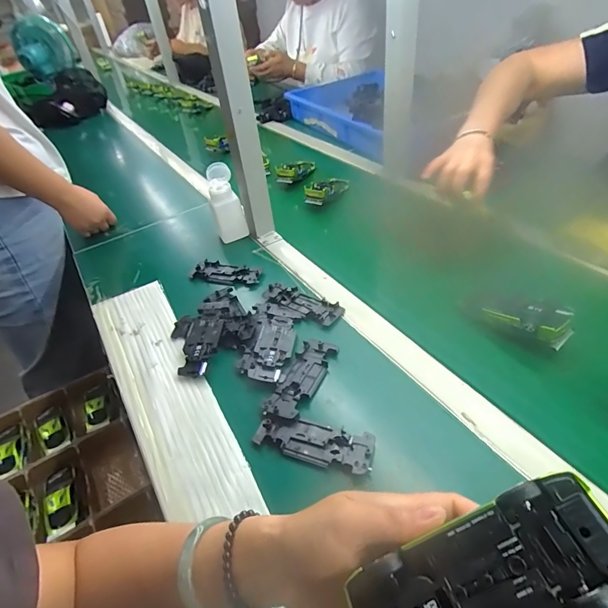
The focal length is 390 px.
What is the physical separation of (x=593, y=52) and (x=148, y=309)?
2.936 ft

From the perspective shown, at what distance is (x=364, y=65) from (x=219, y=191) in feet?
3.25

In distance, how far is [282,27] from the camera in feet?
4.83

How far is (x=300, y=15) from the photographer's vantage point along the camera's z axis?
1.36 m

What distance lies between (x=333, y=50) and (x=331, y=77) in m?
0.09

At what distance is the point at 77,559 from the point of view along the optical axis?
0.31 meters

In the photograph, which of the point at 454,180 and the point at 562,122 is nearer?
the point at 454,180

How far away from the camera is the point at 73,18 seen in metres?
2.11

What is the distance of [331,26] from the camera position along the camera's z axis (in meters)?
1.33

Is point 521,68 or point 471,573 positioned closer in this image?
point 471,573

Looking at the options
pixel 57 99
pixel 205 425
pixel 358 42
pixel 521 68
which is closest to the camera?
pixel 205 425

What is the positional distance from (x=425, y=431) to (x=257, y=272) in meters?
0.35

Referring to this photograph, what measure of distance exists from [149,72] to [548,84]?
2.26 meters

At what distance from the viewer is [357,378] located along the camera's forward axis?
1.543 ft

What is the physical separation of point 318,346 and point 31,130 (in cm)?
79.3

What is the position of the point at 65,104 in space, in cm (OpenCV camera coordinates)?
(-91.3, -76.1, 148.7)

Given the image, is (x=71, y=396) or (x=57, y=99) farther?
(x=57, y=99)

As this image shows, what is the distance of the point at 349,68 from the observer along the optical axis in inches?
53.64

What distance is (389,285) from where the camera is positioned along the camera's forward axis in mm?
834

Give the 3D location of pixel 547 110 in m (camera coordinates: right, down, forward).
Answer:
(0.851, -0.674, 1.359)

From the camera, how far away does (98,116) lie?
1551 mm

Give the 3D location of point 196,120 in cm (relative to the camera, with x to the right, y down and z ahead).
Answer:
(-40.3, -68.6, 145.2)

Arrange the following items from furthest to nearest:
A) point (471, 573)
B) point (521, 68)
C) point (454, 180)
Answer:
point (521, 68) → point (454, 180) → point (471, 573)
